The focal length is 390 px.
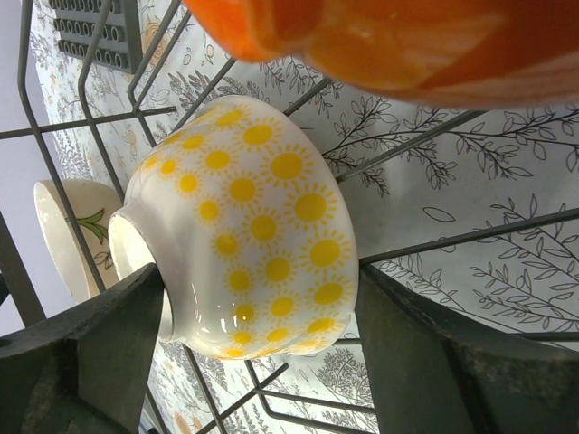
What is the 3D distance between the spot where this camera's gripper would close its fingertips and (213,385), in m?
0.24

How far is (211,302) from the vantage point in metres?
0.12

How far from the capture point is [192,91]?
222 mm

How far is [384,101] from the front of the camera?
0.464ft

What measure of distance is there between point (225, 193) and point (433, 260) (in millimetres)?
81

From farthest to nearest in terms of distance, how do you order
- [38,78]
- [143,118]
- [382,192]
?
[38,78] → [143,118] → [382,192]

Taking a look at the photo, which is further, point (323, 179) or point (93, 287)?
point (93, 287)

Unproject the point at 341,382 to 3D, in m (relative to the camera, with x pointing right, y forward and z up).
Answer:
(0.027, 0.209, -0.088)

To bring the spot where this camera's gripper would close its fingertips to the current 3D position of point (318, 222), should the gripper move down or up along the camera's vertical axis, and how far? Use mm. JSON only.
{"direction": "up", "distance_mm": 18}

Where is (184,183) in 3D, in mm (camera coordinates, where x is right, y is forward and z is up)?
(-35, 128, 11)

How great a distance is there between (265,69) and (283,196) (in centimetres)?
7.9

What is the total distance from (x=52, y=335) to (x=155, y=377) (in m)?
0.44

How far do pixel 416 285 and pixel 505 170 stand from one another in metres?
0.06

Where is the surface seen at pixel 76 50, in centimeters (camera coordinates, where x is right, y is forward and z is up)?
(-16.4, 29.0, 12.9)

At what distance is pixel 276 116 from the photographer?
138 mm

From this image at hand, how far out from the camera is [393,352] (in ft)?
0.34

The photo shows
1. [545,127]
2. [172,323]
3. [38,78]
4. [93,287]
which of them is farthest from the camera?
[38,78]

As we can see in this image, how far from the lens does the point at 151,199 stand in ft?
0.43

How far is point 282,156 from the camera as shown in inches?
5.11

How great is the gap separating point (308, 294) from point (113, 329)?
61 mm

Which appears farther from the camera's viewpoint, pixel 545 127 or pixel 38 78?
pixel 38 78

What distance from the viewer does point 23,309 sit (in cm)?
18.0

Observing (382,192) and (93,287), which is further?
(93,287)

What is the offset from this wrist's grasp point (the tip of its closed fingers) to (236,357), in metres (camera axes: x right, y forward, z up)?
(-0.007, -0.014, -0.029)

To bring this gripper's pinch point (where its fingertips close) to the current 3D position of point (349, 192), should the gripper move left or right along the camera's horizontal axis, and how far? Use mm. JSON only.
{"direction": "right", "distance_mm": 36}

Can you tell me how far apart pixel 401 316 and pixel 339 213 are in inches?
1.62

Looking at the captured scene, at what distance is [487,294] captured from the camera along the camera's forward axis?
13.7cm
